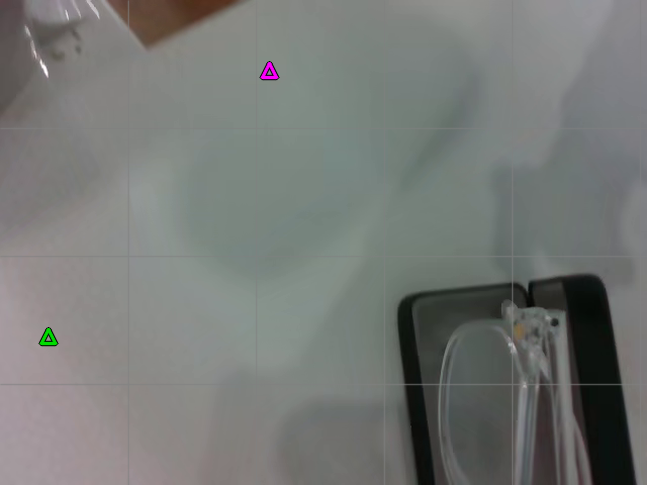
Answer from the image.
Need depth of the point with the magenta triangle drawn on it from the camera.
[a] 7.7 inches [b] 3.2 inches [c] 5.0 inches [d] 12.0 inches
d

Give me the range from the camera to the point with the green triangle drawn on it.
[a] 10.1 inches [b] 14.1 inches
a

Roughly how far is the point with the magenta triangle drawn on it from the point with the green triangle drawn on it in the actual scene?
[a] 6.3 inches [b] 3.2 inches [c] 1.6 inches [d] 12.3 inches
a

